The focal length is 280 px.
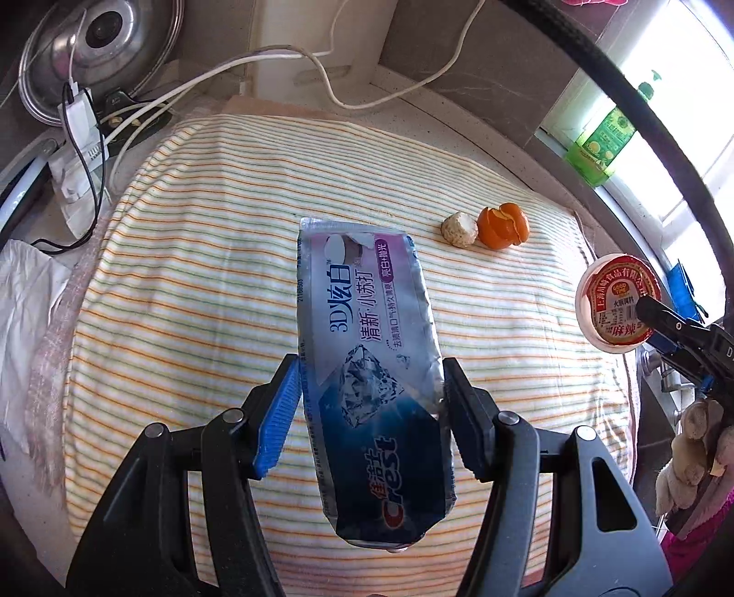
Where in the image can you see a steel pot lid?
[99, 51]

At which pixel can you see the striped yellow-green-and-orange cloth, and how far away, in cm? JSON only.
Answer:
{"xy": [193, 294], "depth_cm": 16.7}

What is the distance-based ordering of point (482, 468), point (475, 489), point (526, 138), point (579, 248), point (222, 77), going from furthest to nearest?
1. point (526, 138)
2. point (579, 248)
3. point (222, 77)
4. point (475, 489)
5. point (482, 468)

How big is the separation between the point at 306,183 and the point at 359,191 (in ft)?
0.167

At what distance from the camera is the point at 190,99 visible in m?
0.270

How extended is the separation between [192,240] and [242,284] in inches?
2.25

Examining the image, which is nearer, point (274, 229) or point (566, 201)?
point (274, 229)

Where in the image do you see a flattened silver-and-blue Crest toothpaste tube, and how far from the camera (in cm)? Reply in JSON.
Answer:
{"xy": [374, 381], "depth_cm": 10.3}

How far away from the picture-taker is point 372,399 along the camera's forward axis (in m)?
0.100

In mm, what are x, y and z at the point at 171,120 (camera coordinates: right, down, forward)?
(-275, -238, 268)

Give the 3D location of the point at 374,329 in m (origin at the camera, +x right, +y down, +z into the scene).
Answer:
(0.002, 0.015, 0.112)

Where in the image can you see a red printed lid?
(617,303)

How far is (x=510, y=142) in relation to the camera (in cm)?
40.1

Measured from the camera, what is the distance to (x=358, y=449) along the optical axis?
91 mm

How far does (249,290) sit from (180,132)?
0.224m

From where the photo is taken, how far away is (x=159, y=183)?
19.6cm

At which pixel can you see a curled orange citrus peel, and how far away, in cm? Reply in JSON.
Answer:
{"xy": [503, 226], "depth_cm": 25.4}

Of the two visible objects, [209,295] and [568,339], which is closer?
[209,295]

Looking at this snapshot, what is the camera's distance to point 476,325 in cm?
21.8

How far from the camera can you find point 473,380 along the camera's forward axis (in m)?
0.193

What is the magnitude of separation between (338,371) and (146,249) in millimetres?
187

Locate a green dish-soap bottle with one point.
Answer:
(606,143)

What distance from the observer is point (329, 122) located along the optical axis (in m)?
0.298
